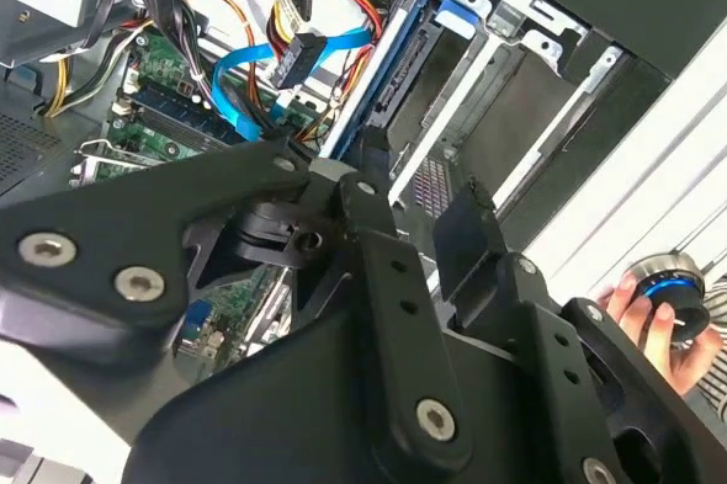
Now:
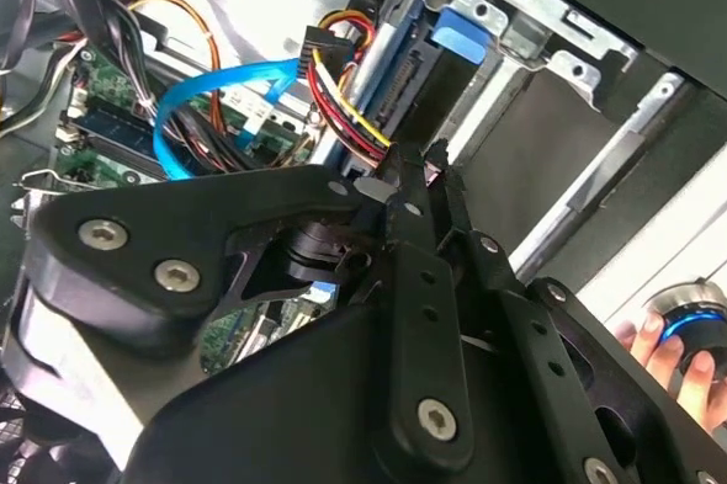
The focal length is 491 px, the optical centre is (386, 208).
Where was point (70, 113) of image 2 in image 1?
[126, 90]
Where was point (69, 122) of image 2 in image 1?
[125, 97]
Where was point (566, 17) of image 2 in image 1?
[533, 4]
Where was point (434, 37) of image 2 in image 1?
[436, 18]
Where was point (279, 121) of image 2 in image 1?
[302, 101]
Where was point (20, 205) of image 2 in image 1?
[77, 170]
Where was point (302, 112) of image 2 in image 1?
[323, 93]
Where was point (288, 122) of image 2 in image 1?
[311, 102]
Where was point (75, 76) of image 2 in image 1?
[131, 58]
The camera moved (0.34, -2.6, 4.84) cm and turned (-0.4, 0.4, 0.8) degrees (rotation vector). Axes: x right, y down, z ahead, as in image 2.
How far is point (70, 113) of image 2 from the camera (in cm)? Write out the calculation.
In image 1: (126, 90)
Lens distortion: small
With the camera's turn undone = (126, 90) rotated by (0.4, -0.4, -0.8) degrees = (119, 90)
Shift in x = 119 − 70 = 49 px
Pixels from centre = 119 − 386 = -267 px
Depth = (focal length × move right − pixels from centre × move ahead) ÷ shift = (491 × 0.34 − (-267) × 4.84) ÷ 49 = (166.94 − (-1292.28)) ÷ 49 = 1459.22 ÷ 49 = 29.8 cm
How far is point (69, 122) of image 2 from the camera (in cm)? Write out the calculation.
In image 1: (125, 97)
Lens distortion: small
With the camera's turn undone = (125, 97) rotated by (0.4, -0.4, -0.8) degrees = (119, 97)
Shift in x = 119 − 69 = 50 px
Pixels from centre = 119 − 386 = -267 px
Depth = (focal length × move right − pixels from centre × move ahead) ÷ shift = (491 × 0.34 − (-267) × 4.84) ÷ 50 = (166.94 − (-1292.28)) ÷ 50 = 1459.22 ÷ 50 = 29.2 cm
